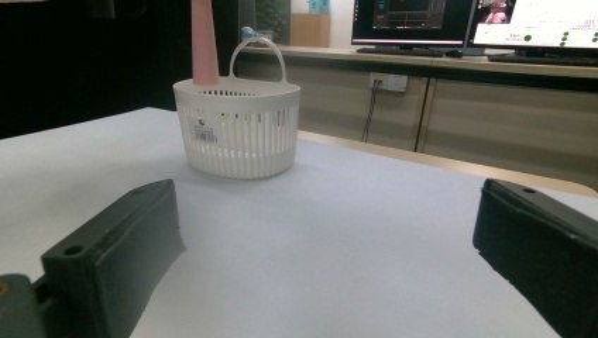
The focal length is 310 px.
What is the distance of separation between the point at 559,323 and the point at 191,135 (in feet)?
1.166

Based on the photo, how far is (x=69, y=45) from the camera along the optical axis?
3.555 feet

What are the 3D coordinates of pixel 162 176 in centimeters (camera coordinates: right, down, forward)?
(-16.4, 1.0, 37.0)

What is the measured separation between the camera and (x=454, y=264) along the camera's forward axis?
240 mm

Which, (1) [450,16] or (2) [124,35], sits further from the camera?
(1) [450,16]

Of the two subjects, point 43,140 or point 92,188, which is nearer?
point 92,188

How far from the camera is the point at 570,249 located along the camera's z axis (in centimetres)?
6.1

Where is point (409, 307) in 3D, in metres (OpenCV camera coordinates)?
(0.073, 0.092, 0.201)

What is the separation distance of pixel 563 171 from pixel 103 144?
1.640m

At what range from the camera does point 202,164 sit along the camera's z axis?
0.370 metres

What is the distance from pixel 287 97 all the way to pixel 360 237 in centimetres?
17.1

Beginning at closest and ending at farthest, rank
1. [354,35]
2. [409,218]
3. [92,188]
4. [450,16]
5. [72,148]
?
[409,218], [92,188], [72,148], [450,16], [354,35]

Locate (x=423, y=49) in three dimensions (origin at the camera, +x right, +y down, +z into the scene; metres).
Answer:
(0.649, -0.613, 1.579)

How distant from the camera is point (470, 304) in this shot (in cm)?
20.4

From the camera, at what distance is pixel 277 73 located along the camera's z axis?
1.636 metres

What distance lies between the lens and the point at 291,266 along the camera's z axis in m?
0.235

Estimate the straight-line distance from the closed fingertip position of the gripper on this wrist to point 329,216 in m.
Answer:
0.194

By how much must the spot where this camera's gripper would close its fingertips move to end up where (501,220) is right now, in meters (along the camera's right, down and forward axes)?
(0.043, 0.007, -0.035)

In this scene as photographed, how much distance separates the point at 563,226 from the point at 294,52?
64.03 inches

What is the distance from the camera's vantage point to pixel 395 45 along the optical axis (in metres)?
1.730

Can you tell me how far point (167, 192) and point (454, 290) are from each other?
0.699 ft

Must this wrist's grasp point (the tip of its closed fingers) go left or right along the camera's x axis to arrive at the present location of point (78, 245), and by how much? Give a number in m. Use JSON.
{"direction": "left", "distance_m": 0.050}

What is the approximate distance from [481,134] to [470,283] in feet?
4.497

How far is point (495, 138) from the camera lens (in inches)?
53.32

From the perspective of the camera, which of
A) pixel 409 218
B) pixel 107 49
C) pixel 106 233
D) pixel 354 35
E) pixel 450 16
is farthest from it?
pixel 354 35

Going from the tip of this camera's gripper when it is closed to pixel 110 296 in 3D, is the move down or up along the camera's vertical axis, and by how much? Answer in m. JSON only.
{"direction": "down", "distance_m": 0.018}
